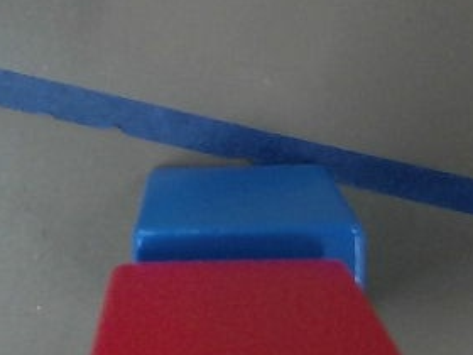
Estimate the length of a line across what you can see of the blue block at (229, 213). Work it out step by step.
Actual span ≈ 5.0 cm
Endpoints: (141, 204), (360, 228)
Span in the image = √((360 - 141)² + (228 - 204)²) = 220 px
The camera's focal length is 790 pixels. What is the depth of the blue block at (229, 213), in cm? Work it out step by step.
Distance from the camera = focal length × actual span / span in the image = 790 × 5.0 / 220 = 18.0 cm
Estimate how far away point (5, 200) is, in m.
0.217
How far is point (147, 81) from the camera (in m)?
0.208
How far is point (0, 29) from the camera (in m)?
0.206
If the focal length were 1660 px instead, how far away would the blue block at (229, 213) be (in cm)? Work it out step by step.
Distance from the camera = focal length × actual span / span in the image = 1660 × 5.0 / 220 = 37.7 cm
